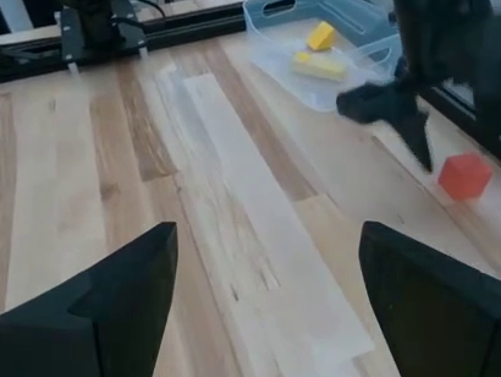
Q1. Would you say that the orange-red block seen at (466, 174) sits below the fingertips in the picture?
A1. No.

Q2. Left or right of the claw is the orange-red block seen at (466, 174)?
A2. From what I can see, right.

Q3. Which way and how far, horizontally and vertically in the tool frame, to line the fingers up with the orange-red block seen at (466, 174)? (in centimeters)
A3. It's 20.5 cm right and 7.4 cm down in the gripper's frame.

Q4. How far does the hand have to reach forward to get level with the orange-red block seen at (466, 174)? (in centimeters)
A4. 24.6 cm more.

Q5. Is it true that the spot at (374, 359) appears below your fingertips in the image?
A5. Yes.

